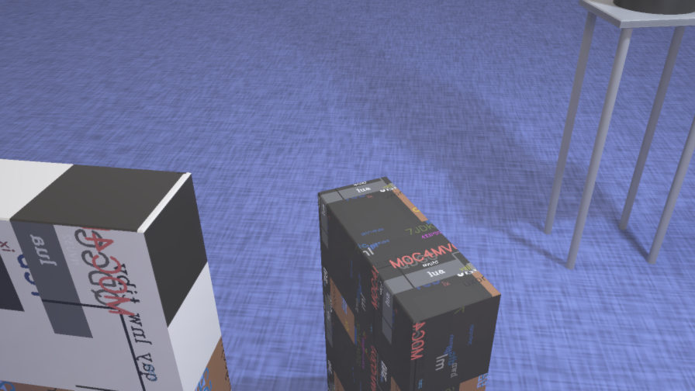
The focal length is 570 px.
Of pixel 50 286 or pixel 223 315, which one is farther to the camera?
pixel 223 315

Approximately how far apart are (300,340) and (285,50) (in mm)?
960

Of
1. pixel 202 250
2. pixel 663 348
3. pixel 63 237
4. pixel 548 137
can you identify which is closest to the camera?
pixel 63 237

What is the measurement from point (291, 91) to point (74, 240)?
3.063 ft

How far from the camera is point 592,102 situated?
1093 millimetres

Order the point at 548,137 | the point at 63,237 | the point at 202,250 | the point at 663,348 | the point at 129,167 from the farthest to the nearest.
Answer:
the point at 548,137 > the point at 129,167 > the point at 663,348 > the point at 202,250 > the point at 63,237

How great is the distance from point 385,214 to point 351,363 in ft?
0.406

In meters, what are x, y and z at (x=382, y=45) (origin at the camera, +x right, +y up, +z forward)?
(0.085, 0.372, 1.415)

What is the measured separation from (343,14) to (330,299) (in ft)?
4.495

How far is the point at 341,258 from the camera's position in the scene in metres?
0.395

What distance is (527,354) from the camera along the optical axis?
56.4 centimetres

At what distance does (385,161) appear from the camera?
905 mm

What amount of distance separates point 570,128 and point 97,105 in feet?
2.908

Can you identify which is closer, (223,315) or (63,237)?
(63,237)

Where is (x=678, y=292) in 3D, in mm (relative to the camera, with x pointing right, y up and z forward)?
(369, -108, 637)

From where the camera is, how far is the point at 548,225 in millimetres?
726

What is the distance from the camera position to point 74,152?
3.119ft

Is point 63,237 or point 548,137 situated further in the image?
point 548,137

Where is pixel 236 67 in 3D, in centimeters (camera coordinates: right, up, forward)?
(-25.2, 28.9, 129.2)

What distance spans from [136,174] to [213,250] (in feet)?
1.412

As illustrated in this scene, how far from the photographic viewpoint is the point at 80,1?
1.859 metres

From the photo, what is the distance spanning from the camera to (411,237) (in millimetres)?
365

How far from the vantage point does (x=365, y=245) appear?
358mm
